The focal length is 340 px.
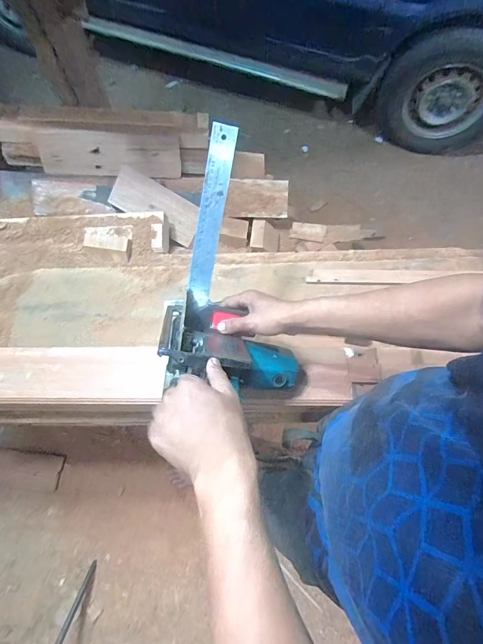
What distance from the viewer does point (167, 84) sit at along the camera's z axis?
229.5 cm

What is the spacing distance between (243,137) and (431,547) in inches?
83.57

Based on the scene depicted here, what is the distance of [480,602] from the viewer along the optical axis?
162mm

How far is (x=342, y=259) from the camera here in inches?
33.19

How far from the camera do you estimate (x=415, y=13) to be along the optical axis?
1420 mm

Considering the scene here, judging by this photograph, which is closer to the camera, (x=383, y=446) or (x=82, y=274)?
(x=383, y=446)

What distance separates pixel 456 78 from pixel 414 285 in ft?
6.07

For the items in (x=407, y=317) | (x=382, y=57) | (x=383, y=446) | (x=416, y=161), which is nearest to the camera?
(x=383, y=446)

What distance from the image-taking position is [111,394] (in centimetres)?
64.2

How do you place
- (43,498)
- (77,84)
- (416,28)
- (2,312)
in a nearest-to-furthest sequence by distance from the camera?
(2,312) → (77,84) → (43,498) → (416,28)

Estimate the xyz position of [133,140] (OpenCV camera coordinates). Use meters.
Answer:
(-0.302, -0.505, 0.950)

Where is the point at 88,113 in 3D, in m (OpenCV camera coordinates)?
(-0.434, -0.593, 0.969)

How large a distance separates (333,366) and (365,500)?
374 millimetres

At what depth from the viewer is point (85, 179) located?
97.9 cm

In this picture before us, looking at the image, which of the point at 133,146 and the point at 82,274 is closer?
the point at 82,274

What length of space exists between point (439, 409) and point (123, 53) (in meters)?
2.69

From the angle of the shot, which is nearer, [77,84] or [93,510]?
[77,84]

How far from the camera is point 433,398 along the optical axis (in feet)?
1.05

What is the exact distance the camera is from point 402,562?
0.22 meters

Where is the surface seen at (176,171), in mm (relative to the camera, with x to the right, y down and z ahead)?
(-190, -443, 1002)

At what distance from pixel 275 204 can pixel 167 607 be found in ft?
4.34

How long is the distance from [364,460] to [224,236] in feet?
2.71

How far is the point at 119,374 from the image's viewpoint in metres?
0.66
